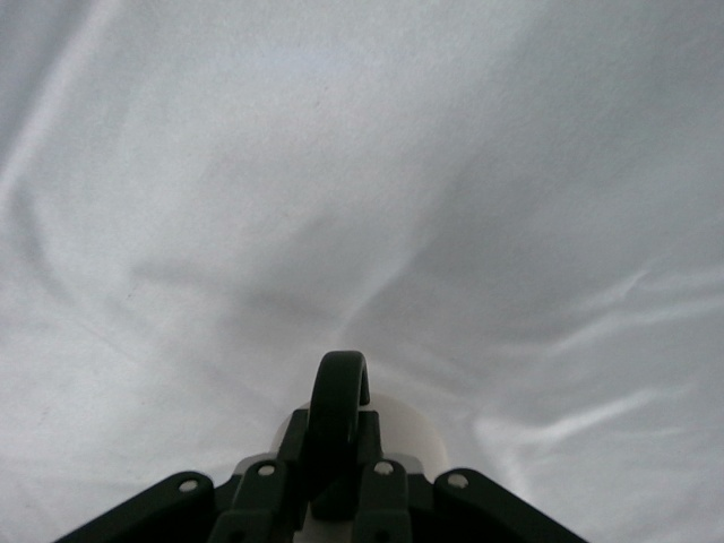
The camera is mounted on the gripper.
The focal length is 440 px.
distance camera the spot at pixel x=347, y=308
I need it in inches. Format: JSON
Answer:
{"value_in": 10}
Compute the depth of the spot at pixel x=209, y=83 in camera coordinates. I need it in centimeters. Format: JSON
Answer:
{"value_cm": 21}
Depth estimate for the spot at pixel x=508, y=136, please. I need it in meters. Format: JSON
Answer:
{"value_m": 0.21}
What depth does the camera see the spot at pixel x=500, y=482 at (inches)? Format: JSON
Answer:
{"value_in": 12}
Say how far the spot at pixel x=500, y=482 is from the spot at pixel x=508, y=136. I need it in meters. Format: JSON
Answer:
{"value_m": 0.23}
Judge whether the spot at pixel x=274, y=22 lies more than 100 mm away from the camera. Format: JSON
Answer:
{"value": true}
